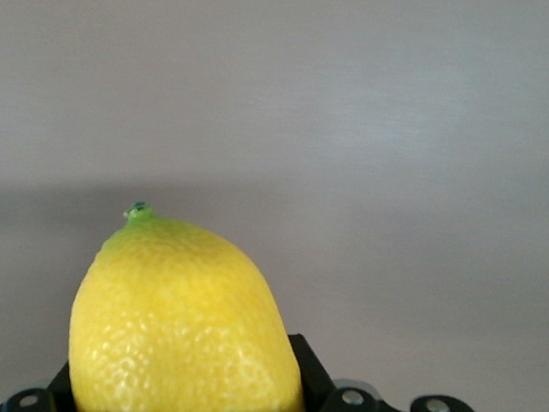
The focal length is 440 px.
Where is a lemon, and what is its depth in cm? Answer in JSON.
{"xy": [185, 371], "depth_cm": 11.6}
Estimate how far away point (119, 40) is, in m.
0.289
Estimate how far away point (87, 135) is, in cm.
29.6
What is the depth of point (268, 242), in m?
0.296
